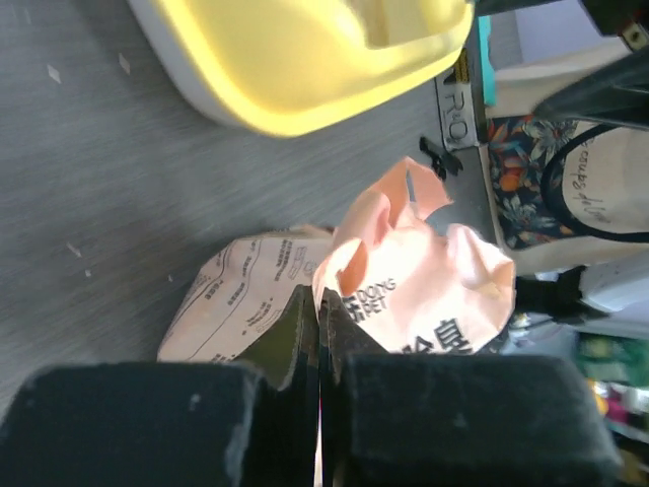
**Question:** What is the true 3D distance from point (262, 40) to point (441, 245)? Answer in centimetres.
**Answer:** 15.3 cm

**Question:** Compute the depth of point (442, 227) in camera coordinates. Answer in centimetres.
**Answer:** 56.1 cm

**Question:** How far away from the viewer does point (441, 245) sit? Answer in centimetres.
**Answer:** 23.4 cm

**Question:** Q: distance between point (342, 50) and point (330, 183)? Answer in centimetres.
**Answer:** 20.6 cm

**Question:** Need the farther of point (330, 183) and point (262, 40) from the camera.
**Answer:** Point (330, 183)

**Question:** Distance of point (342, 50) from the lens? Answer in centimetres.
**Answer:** 21.4 cm

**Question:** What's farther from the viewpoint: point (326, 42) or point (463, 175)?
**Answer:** Point (463, 175)

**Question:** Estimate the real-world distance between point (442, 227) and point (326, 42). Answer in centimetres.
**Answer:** 39.8 cm

